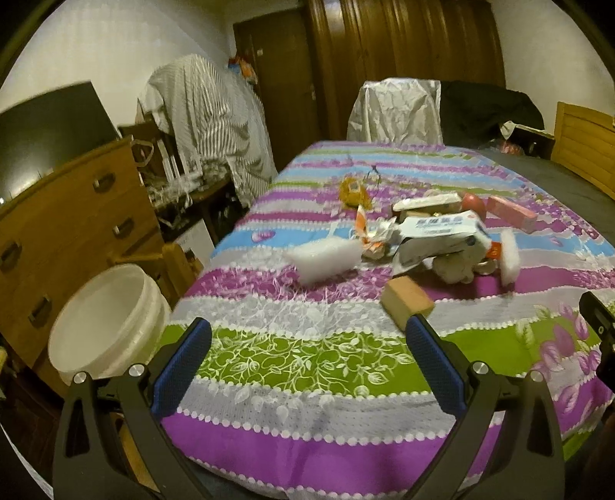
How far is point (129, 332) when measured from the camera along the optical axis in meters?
0.200

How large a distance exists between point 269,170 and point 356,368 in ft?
5.947

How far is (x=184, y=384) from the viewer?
74 millimetres

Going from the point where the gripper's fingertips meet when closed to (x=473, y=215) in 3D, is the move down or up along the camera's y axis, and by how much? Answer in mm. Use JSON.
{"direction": "up", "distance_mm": 81}

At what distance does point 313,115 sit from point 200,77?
4.832 ft

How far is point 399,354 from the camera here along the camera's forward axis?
7.26 inches

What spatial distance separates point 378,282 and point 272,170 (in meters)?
1.773

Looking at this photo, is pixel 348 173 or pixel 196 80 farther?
pixel 196 80

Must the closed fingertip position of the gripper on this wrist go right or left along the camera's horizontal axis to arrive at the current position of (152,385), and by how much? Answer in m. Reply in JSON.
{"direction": "left", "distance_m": 0.052}

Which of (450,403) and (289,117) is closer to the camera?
(450,403)

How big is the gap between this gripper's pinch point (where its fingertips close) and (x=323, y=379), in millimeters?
81

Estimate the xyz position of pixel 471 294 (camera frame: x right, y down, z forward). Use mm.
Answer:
(189, 46, 226)

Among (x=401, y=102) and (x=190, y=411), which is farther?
(x=401, y=102)

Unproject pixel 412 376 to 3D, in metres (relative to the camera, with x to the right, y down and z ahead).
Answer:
(0.085, 0.100, 0.163)

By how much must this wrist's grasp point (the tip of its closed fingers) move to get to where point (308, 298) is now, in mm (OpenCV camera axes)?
(-1, 13, 128)

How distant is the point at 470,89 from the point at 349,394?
2.149m

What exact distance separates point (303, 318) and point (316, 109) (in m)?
2.534

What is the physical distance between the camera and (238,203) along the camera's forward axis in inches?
49.36

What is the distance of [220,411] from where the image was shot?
15.3 centimetres

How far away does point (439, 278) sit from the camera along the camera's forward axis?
258 mm

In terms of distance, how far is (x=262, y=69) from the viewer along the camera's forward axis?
6.404ft

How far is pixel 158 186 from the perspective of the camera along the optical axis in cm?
102.8

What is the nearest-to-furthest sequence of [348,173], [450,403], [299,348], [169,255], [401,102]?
[450,403] → [299,348] → [169,255] → [348,173] → [401,102]

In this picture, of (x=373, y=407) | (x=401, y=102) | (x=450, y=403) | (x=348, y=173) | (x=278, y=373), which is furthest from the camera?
(x=401, y=102)

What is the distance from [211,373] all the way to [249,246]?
0.220 metres

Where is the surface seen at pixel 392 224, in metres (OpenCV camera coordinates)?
(0.104, -0.038, 0.283)

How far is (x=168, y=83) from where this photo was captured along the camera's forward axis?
3.097 ft
